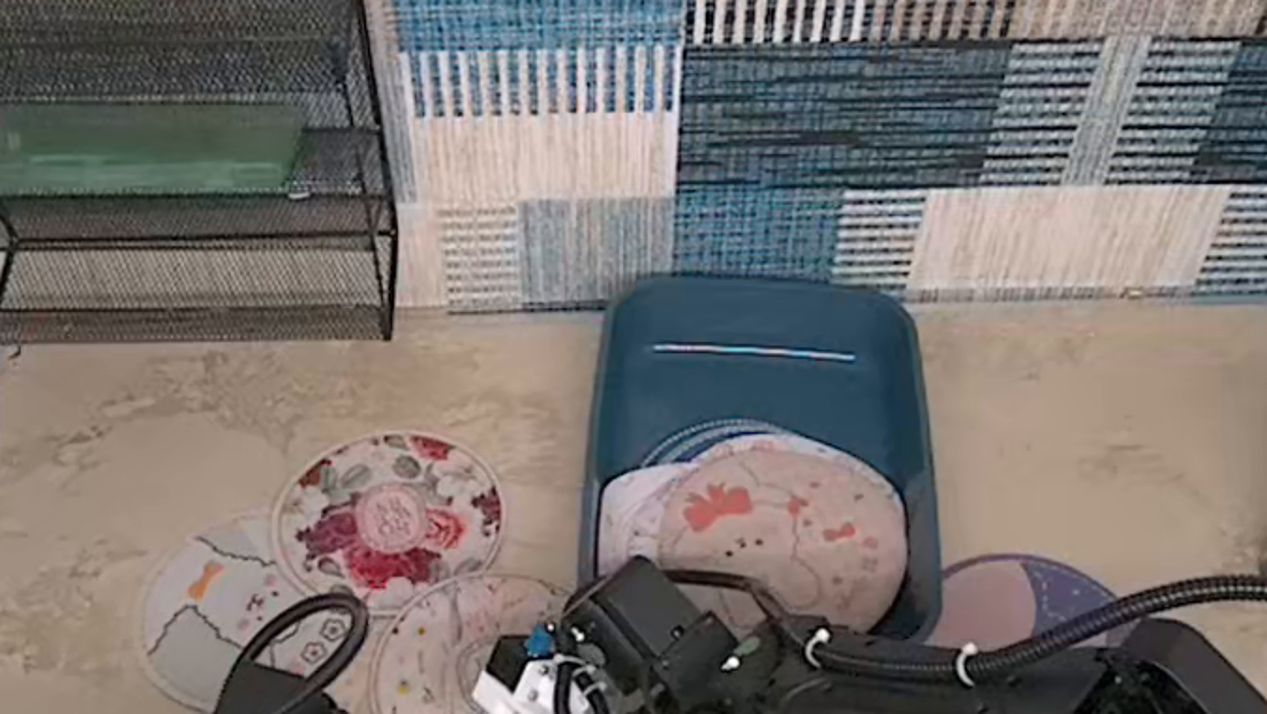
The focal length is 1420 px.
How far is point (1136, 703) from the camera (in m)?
0.570
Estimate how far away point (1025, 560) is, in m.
1.070
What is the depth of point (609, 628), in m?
0.798
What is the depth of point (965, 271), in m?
1.250
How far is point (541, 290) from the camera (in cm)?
125.1
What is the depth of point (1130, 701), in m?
0.571
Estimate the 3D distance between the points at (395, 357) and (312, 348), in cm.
7.7
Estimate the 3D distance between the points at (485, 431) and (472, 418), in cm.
2.5
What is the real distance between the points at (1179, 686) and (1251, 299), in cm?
83.1
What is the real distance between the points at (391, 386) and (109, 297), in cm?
27.4
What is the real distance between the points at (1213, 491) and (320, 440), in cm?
70.8
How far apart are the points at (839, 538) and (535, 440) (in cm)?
25.9
